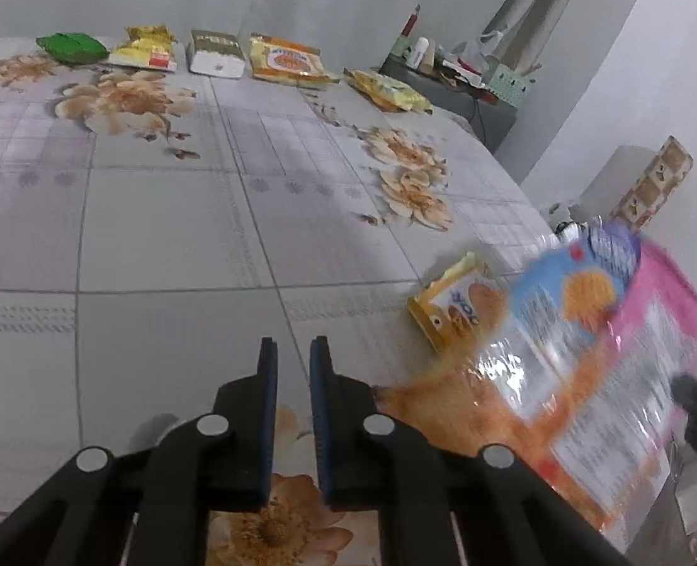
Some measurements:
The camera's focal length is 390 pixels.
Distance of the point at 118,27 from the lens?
The camera is 65.8 cm from the point at 118,27.
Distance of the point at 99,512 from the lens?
The camera is 4.5 cm from the point at 99,512.
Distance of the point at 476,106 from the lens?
The camera is 113.7 cm from the point at 476,106.
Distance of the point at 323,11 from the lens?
The camera is 83.7 cm from the point at 323,11.
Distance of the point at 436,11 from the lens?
The camera is 106.8 cm from the point at 436,11.
